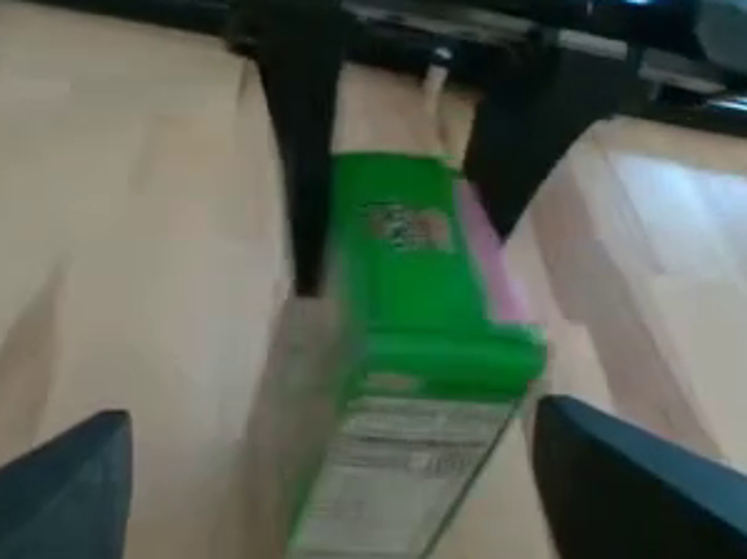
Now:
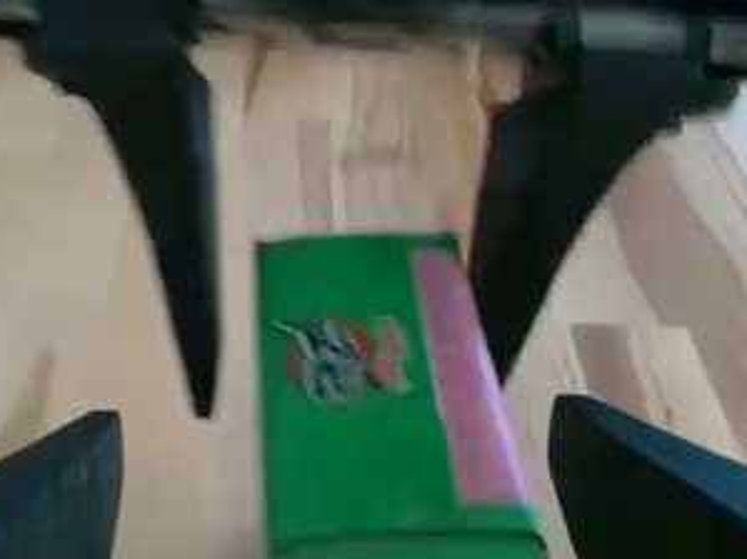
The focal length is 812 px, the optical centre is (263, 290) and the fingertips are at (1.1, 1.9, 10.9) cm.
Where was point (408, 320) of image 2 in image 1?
[449, 213]
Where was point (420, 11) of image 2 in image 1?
[451, 12]
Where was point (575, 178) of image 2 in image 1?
[543, 139]
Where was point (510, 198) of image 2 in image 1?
[494, 146]
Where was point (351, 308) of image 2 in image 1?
[412, 200]
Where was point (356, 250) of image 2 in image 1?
[411, 165]
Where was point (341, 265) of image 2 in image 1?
[402, 173]
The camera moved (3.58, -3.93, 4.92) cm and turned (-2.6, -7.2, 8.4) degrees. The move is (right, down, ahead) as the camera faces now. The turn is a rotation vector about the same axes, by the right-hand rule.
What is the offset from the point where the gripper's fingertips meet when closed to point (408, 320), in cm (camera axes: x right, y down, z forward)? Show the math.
Same point in image 1: (449, 213)
Lens distortion: small
Corrected for the turn = (449, 213) rotated by (2.6, 7.2, -8.4) degrees = (545, 137)
Shift in y = 137 - 320 = -183 px
Pixels from centre = 137 - 290 = -153 px
Depth = (focal length * move down - pixels from centre * move ahead) / shift = (812 * (-3.93) - (-153) * 4.92) / (-183) = (-3191.16 - (-752.76)) / (-183) = -2438.4 / (-183) = 13.3 cm
Right of the camera = (x - centre x) * depth / focal length = (408 - 263) * 13.3 / 812 = 2.4 cm
Down from the camera = (y - centre y) * depth / focal length = (320 - 290) * 13.3 / 812 = 0.5 cm
From the fingertips = (right, down, depth) - fingertips = (2.4, 0.5, 13.3) - (1.1, 1.9, 10.9) = (1.3, -1.4, 2.4) cm
Between the fingers? no
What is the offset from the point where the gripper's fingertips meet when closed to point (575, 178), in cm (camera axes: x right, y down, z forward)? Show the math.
Same point in image 1: (543, 139)
Lens distortion: small
Corrected for the turn = (543, 139) rotated by (2.6, 7.2, -8.4) degrees = (636, 42)
Shift in y = 42 - 178 = -136 px
Pixels from centre = 42 - 290 = -248 px
Depth = (focal length * move down - pixels from centre * move ahead) / shift = (812 * (-3.93) - (-248) * 4.92) / (-136) = (-3191.16 - (-1220.16)) / (-136) = -1971 / (-136) = 14.5 cm
Right of the camera = (x - centre x) * depth / focal length = (575 - 263) * 14.5 / 812 = 5.6 cm
Down from the camera = (y - centre y) * depth / focal length = (178 - 290) * 14.5 / 812 = -2.0 cm
From the fingertips = (right, down, depth) - fingertips = (5.6, -2.0, 14.5) - (1.1, 1.9, 10.9) = (4.5, -3.9, 3.6) cm
Between the fingers? no
